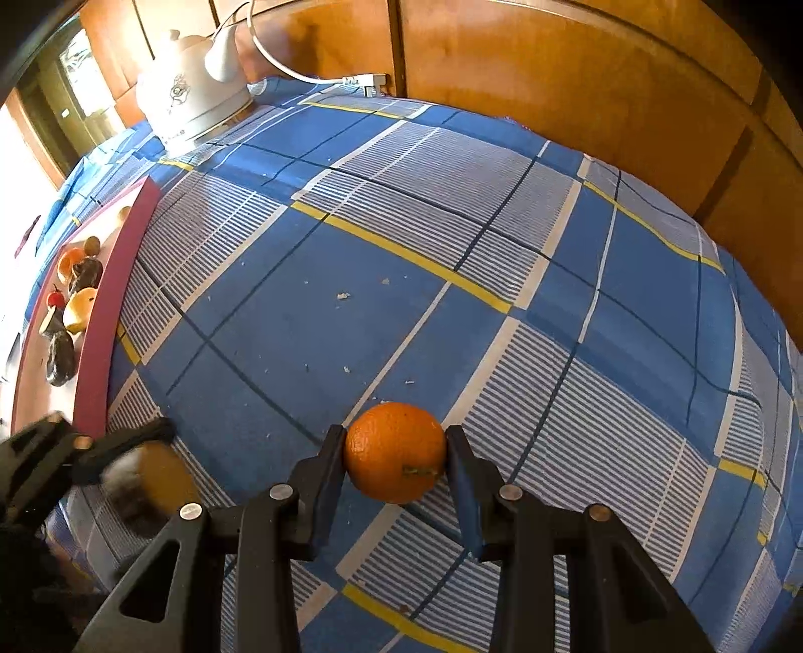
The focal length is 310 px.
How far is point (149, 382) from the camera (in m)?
0.146
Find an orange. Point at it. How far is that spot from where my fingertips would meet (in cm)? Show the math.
Where the fingertips would meet: pixel (397, 435), depth ≈ 12.9 cm
Orange: pixel (394, 456), depth ≈ 9.7 cm
Forward = object depth - fingertip depth = 9.7 - 12.9 = -3.2 cm
Right of the fingertips ≈ -0.1 cm
Down from the fingertips ≈ -0.2 cm
Distance = √(forward² + right² + down²) = √((-3.2)² + (-0.1)² + (-0.2)²) = 3.2 cm
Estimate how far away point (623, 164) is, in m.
0.209
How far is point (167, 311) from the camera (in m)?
0.166
